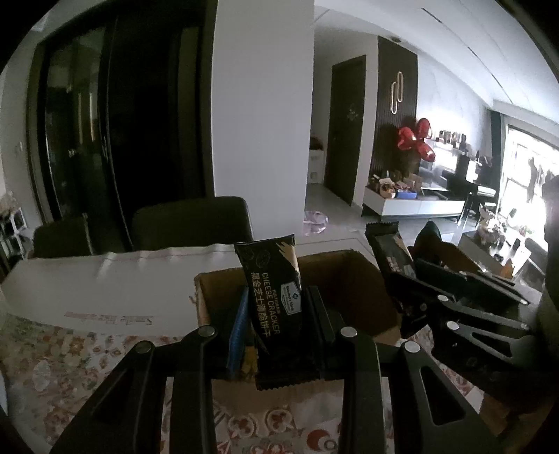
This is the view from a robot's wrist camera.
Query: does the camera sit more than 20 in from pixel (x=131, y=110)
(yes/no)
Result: Yes
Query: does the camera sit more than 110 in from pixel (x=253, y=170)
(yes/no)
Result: No
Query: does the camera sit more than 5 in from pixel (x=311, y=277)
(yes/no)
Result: Yes
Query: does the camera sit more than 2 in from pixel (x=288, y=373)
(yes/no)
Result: Yes
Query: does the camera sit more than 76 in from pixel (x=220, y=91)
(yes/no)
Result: No
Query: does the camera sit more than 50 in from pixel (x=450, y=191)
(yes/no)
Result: Yes
